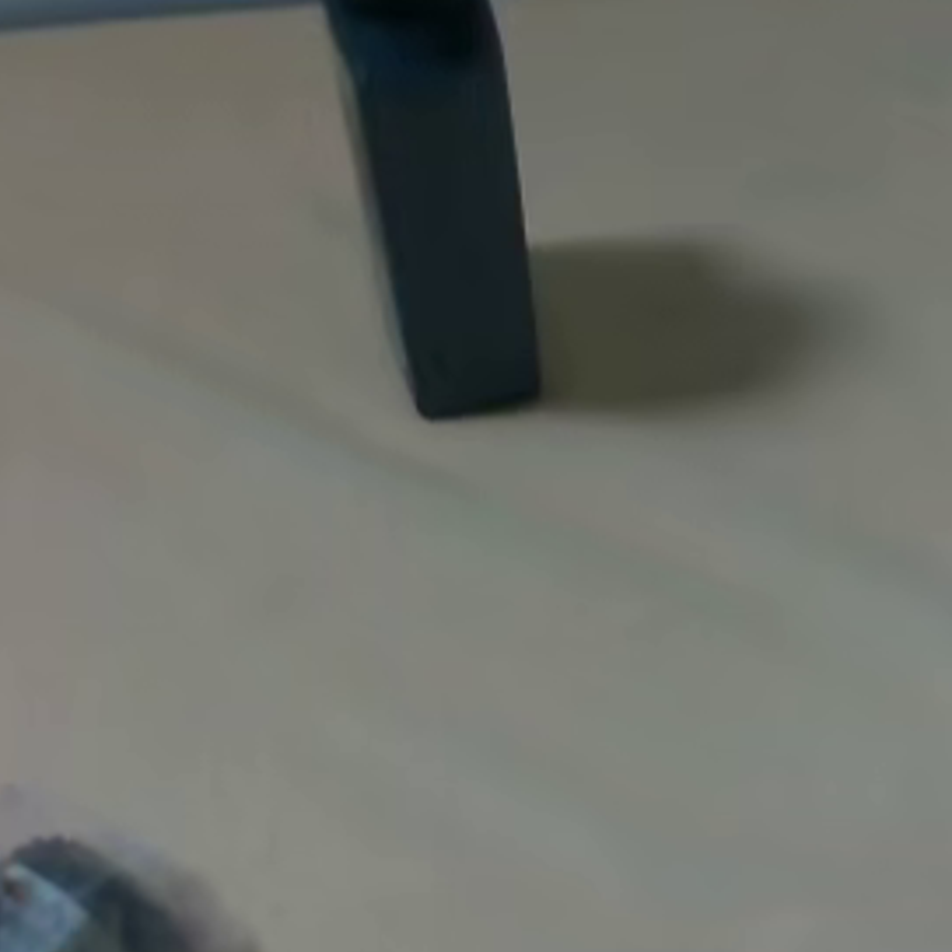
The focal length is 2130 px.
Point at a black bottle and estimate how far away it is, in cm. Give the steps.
Position in the image: (428, 138)
Opposite edges: (351, 128), (509, 96)
Span in the image = sqrt((509 - 351)^2 + (128 - 96)^2) = 161 px
True span ≈ 3.5 cm
Distance = focal length * true span / span in the image = 2130 * 3.5 / 161 = 46.3 cm
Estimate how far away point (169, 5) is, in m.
0.684
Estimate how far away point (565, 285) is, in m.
0.575
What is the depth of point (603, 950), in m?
0.440
